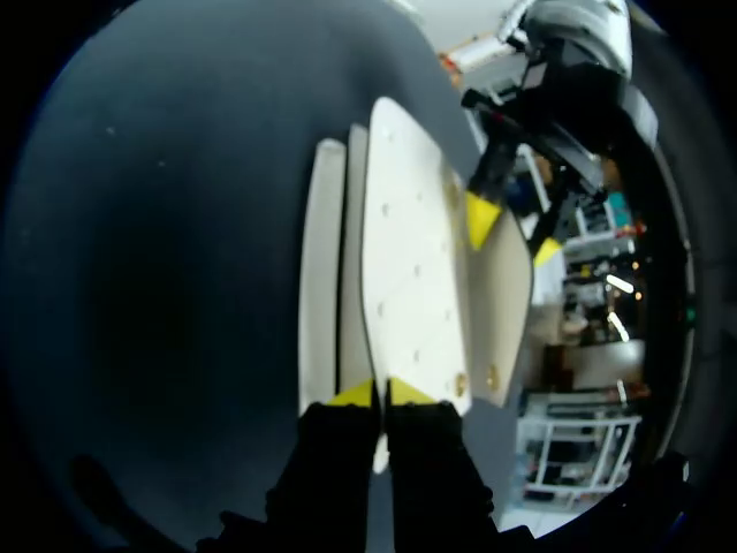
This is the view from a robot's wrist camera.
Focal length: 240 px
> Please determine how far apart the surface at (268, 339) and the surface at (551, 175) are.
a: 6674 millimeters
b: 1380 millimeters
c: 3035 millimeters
c: 3035 millimeters
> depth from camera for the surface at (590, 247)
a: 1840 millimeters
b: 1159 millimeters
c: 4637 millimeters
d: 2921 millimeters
a: 1840 millimeters
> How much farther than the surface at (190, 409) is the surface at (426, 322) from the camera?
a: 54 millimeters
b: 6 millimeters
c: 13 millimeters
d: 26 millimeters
a: 54 millimeters
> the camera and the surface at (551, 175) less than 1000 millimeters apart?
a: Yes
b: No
b: No
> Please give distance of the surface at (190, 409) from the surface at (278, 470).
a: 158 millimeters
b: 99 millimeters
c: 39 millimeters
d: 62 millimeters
d: 62 millimeters
